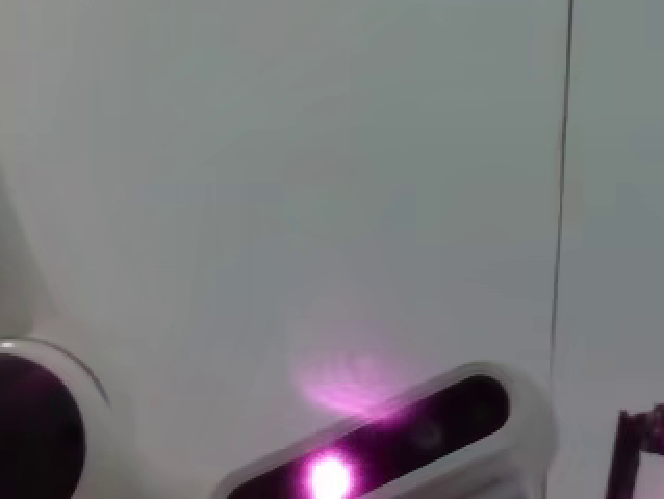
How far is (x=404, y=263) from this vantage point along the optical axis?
76.7cm

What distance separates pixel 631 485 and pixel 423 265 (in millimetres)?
176

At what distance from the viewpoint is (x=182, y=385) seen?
0.777 metres

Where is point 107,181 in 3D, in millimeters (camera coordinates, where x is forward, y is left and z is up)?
(801, 140, 43)

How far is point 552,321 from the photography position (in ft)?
2.462

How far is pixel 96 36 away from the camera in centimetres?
81.5

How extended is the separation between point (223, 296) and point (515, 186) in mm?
190

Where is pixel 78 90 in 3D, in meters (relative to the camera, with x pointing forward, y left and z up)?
(0.813, 0.161, 0.102)

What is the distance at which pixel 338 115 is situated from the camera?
2.575ft

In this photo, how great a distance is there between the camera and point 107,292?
2.595 ft

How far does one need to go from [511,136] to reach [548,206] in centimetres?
5.0

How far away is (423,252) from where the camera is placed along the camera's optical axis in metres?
0.767

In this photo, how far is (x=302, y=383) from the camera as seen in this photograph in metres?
0.766

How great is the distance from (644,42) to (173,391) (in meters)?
0.358

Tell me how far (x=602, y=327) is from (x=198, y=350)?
24.3cm

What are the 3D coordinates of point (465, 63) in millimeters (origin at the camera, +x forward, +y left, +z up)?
(777, -83, 116)

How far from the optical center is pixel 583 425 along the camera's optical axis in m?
0.743

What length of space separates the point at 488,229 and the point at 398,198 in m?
0.058
